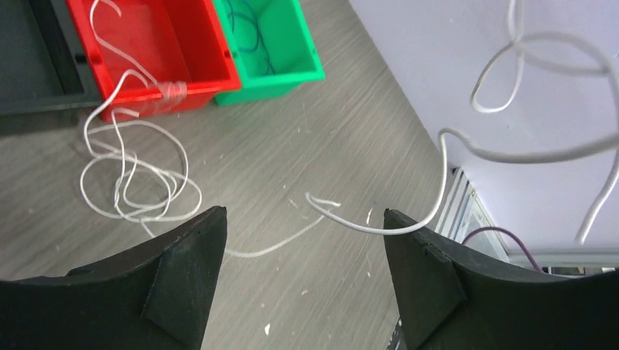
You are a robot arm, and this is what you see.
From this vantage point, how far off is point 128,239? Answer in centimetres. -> 29.1 centimetres.
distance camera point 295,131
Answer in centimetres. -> 44.6 centimetres.
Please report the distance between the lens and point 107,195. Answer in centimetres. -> 28.8 centimetres.
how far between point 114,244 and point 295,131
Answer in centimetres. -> 25.9 centimetres.
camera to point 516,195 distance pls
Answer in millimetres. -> 705 millimetres.
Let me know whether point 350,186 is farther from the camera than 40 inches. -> No.
